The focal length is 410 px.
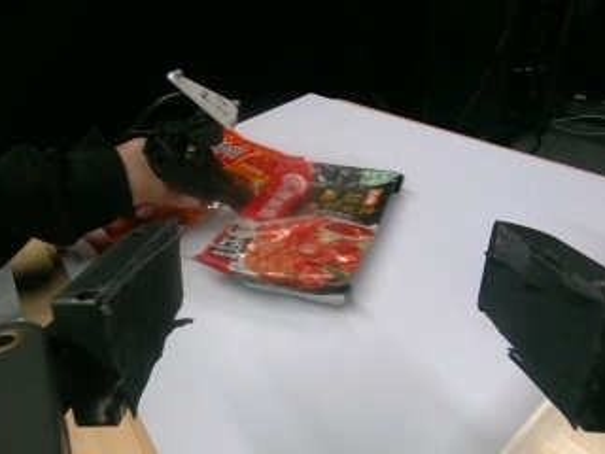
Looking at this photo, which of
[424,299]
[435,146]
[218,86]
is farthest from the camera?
[218,86]

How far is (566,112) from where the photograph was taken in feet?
6.415

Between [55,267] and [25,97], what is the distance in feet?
2.429

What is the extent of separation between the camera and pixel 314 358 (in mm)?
313

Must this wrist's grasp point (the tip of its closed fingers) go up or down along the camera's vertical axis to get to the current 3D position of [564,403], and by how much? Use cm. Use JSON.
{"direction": "down", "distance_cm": 2.6}

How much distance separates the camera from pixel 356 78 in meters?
1.662

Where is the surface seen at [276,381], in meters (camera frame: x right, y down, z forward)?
(-0.019, 0.113, 0.301)

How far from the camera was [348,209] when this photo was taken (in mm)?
427

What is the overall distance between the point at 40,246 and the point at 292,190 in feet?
1.050

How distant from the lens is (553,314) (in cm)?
7.7

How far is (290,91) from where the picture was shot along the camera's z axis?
155.6cm

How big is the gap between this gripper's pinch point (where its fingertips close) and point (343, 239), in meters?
0.265

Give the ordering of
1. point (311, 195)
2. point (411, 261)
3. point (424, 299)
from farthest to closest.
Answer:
point (311, 195), point (411, 261), point (424, 299)

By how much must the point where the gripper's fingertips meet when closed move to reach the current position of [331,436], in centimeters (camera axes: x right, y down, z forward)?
(1.3, 12.8, 15.1)

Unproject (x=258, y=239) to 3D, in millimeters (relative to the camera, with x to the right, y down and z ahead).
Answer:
(-42, 12, 387)

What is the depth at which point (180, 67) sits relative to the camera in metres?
1.203

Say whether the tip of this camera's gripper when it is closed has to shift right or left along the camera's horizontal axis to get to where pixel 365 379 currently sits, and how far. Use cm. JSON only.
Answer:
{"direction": "right", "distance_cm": 3.9}

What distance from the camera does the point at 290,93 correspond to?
155.8cm

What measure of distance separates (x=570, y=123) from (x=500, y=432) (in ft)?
6.671

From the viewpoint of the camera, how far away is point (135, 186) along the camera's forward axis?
391 mm

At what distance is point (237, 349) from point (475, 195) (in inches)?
11.90

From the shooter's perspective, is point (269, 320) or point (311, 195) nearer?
point (269, 320)

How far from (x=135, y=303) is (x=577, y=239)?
0.416 metres

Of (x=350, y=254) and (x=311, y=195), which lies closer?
(x=350, y=254)

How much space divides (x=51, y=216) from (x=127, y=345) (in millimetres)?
354

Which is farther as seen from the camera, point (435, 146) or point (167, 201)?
point (435, 146)

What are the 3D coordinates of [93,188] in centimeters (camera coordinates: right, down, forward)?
(-19.4, -3.6, 37.6)
